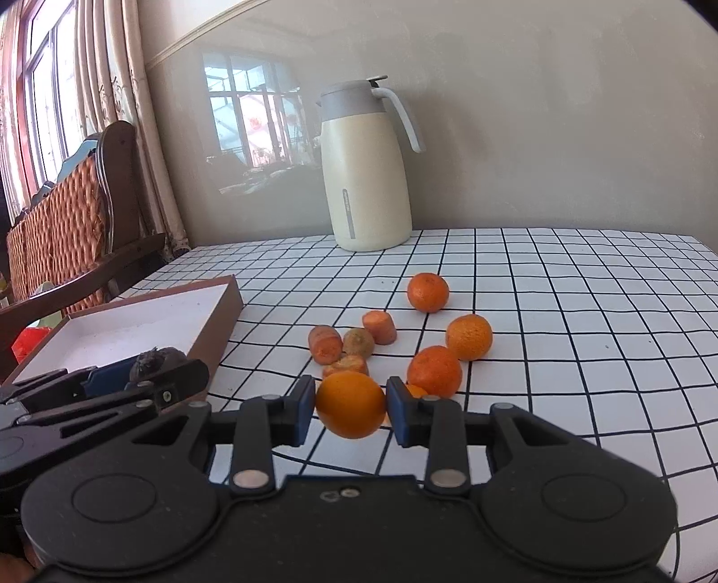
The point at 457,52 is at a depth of 0.431 m.
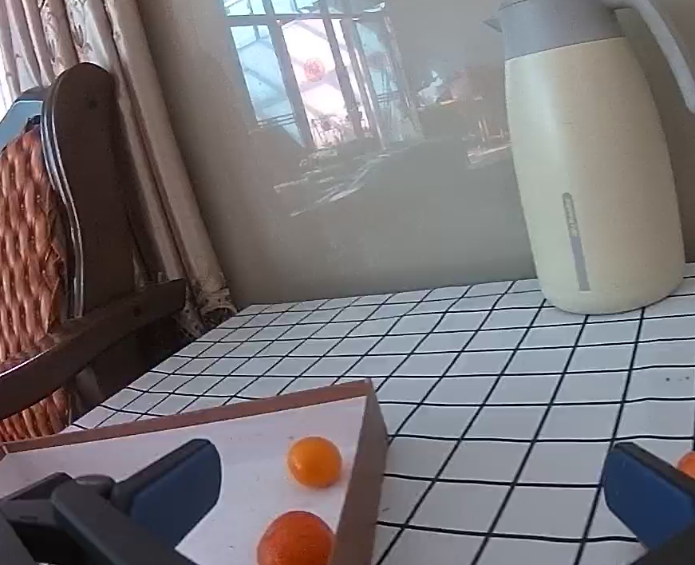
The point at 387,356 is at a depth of 0.509 m.
